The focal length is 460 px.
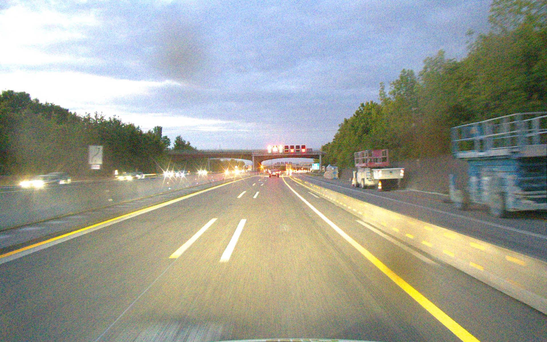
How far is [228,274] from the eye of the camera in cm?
674

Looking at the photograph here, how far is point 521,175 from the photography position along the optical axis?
14819 millimetres

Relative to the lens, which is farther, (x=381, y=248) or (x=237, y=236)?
(x=237, y=236)

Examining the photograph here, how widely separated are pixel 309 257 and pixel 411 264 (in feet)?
5.74

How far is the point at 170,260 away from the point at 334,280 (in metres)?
2.97

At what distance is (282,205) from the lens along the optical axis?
1948 centimetres

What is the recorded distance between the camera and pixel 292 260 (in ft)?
25.8

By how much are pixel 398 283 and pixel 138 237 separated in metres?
6.14

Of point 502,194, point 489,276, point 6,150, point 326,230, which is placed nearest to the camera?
point 489,276

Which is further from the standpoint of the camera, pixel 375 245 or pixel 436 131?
pixel 436 131

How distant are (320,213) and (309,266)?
874cm

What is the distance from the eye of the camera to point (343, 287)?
610cm

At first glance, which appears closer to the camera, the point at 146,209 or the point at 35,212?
the point at 35,212

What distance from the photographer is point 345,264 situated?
24.6 ft

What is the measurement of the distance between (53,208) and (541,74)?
23.7m

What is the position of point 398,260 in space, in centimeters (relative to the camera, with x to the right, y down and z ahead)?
(205, 150, 781)

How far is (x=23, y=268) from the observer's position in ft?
23.0

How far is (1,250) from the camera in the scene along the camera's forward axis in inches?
318

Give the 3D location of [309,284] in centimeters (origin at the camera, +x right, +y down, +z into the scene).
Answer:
(42, 149, 620)

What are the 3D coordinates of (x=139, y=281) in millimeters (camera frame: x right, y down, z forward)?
(-1880, 1466, 6231)

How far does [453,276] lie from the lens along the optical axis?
22.0ft

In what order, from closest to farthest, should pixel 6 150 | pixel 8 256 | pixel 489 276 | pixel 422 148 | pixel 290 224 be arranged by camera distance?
pixel 489 276, pixel 8 256, pixel 290 224, pixel 422 148, pixel 6 150

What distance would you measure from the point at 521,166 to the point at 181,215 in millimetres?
11087
